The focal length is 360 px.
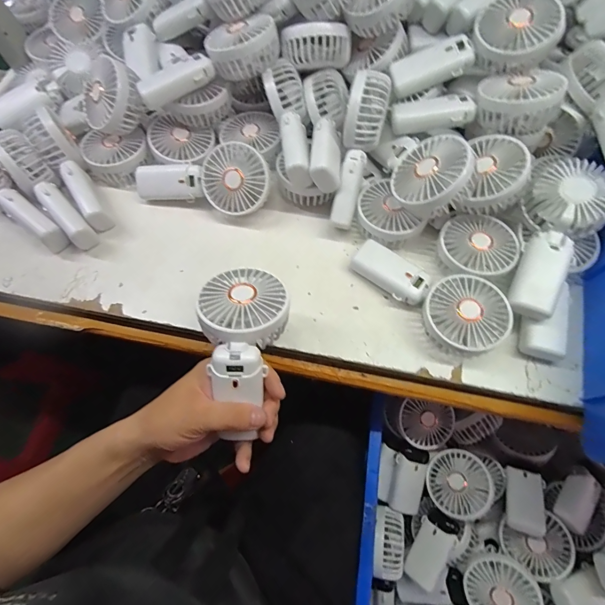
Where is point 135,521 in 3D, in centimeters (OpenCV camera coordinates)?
(-21.1, 27.4, 45.6)

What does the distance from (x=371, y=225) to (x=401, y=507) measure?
425 mm

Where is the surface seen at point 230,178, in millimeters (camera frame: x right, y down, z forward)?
(-90, -154, 439)

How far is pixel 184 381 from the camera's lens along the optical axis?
0.32 m

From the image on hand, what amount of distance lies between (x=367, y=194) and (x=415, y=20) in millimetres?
235

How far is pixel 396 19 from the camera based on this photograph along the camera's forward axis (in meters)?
0.42

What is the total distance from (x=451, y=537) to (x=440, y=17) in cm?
68.1

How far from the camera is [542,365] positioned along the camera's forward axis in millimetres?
414

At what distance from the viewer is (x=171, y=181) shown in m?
0.46

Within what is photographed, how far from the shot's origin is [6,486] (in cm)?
33.8

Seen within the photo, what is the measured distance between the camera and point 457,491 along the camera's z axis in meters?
0.52

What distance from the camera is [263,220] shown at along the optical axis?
1.604 ft

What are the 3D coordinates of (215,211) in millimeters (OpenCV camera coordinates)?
(-120, -126, 486)

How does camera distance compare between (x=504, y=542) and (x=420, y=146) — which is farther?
(x=504, y=542)

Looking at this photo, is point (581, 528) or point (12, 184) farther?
point (581, 528)

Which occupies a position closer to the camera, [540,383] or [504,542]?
[540,383]

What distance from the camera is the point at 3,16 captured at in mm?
555

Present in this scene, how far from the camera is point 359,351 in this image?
0.41 meters

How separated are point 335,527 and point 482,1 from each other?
2.230ft

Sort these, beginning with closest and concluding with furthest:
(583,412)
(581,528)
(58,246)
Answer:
(583,412)
(58,246)
(581,528)

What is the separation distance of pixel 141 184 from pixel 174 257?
4.42 inches

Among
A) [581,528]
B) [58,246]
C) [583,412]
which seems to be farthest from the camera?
[581,528]

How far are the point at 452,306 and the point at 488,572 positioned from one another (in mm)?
374
